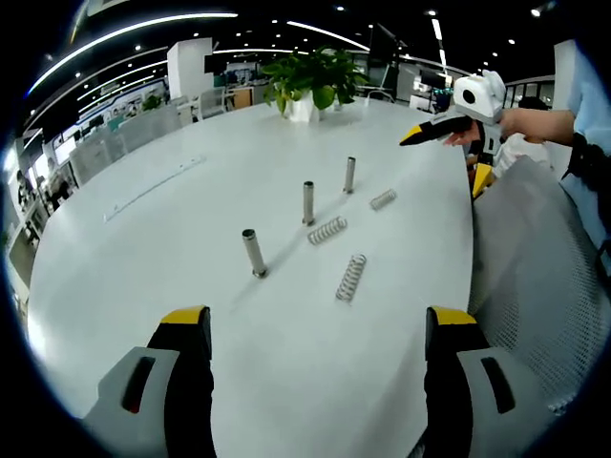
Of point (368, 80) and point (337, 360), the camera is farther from point (368, 80).
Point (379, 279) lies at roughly 19.4cm from the camera.
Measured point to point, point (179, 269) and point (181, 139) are 65.5cm apart.
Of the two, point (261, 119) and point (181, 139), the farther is point (261, 119).
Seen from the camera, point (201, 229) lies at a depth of 24.6cm.
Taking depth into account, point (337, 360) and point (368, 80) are 75.6cm apart.
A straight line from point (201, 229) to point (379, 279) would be 23.1cm long.
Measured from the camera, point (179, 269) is 19.3cm away.
